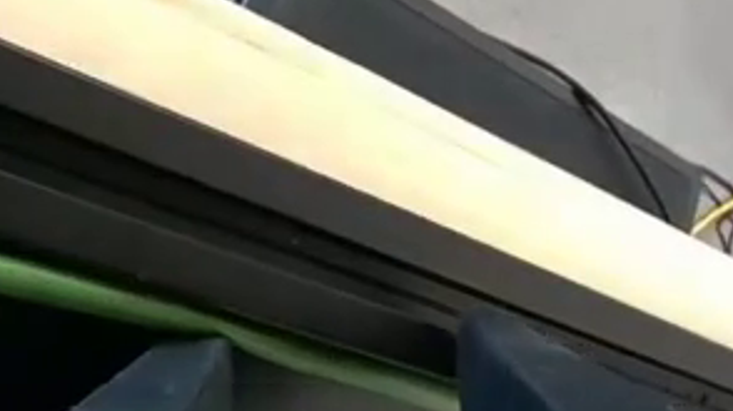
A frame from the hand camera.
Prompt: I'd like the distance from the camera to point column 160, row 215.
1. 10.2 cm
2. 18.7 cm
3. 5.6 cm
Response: 1. 10.2 cm

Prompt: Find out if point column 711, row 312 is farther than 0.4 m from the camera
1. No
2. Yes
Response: 1. No

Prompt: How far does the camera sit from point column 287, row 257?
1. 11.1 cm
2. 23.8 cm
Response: 1. 11.1 cm

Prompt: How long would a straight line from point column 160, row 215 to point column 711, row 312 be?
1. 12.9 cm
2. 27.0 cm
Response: 1. 12.9 cm

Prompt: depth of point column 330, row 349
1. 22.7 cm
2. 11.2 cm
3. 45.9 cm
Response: 2. 11.2 cm

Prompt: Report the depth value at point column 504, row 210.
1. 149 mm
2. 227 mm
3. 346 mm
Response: 1. 149 mm

